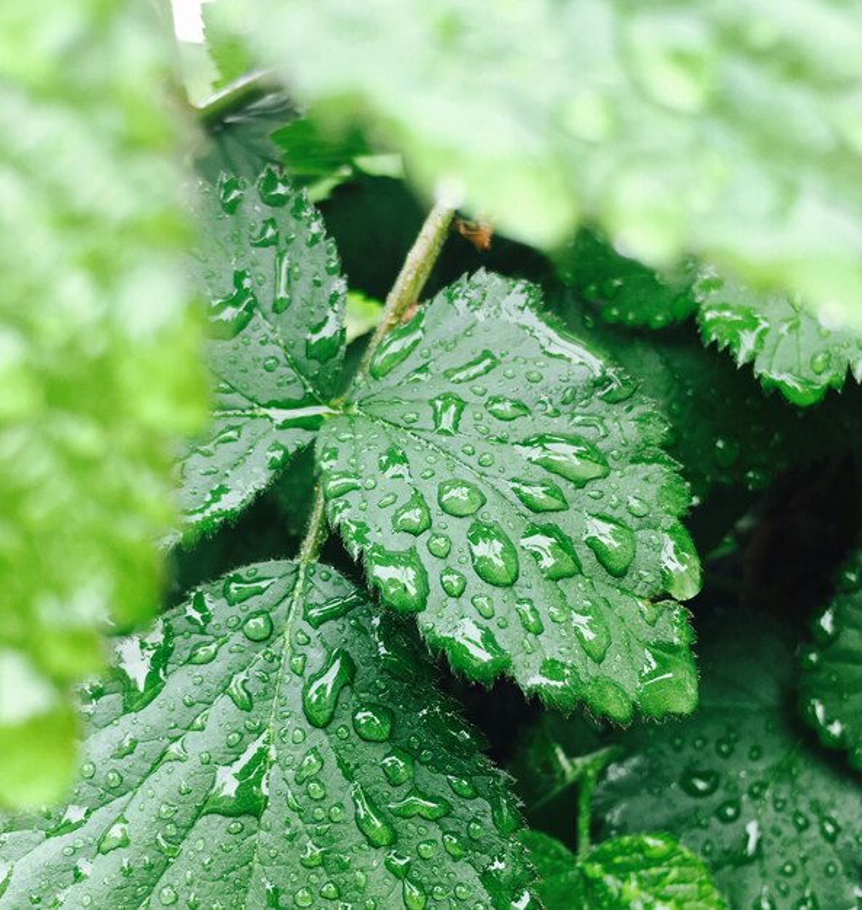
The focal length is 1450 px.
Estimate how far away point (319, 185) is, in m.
0.22
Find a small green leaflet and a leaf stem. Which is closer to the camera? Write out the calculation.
Small green leaflet: at (519, 505), depth ~ 14.2 cm
Leaf stem: at (412, 275), depth ~ 16.7 cm
Depths: 14.2 < 16.7
Closer: small green leaflet
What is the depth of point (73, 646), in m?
0.07
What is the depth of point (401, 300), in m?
0.17
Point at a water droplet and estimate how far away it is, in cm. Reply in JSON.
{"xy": [566, 457], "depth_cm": 14.4}
